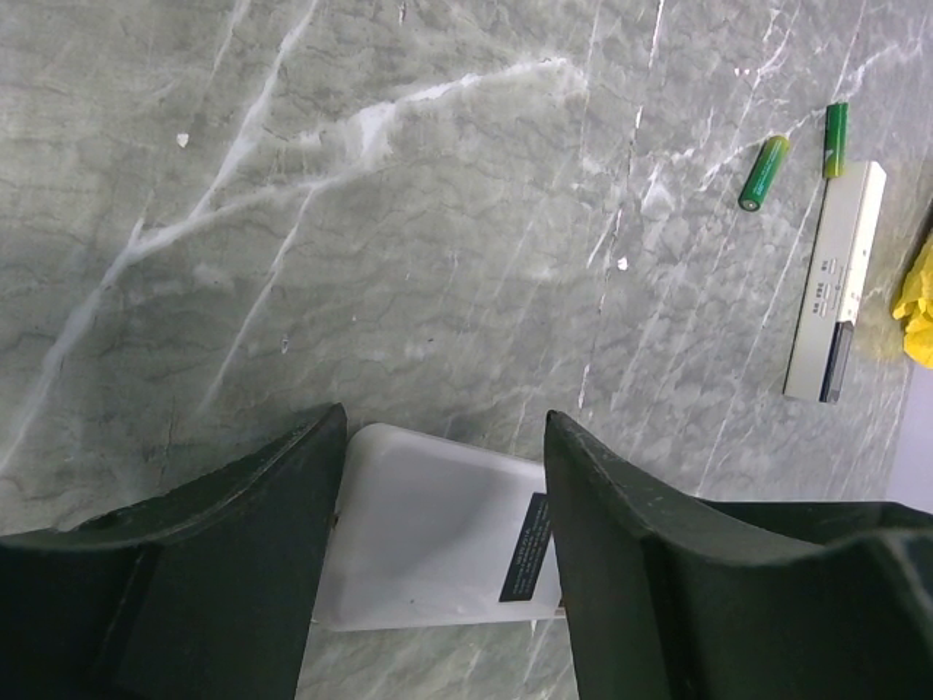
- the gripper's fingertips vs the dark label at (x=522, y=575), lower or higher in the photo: higher
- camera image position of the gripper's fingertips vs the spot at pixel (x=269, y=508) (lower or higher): higher
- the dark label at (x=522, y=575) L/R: right
